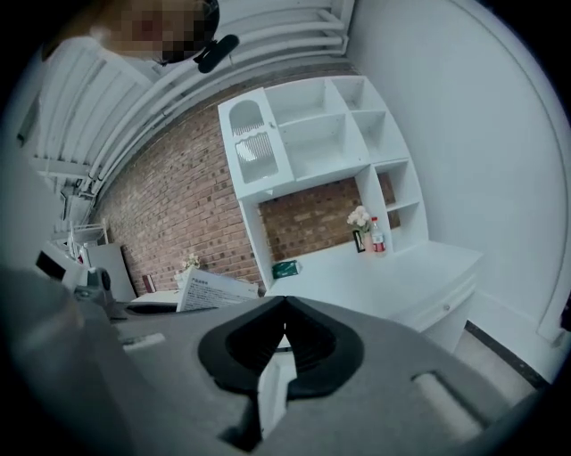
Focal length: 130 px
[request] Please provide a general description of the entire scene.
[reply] The photo is a wide, distorted indoor view from above a dark gripper, showing a white desk with shelving set against a brick wall. Pale flowers, a container with a red label and a green item rest on the desk, while a white item with printed text stands to the left. White beams or pipes cross the upper left, and part of a person with a blurred face appears at the top.
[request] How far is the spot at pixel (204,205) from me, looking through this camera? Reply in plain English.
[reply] The z-distance from the camera to the spot at pixel (204,205) is 100.2 cm.
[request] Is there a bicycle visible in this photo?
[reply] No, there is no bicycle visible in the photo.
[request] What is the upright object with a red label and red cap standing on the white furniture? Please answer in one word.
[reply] Bottle
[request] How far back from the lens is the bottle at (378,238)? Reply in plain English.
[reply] Looking through the camera, the bottle at (378,238) is about 64.1 cm away.
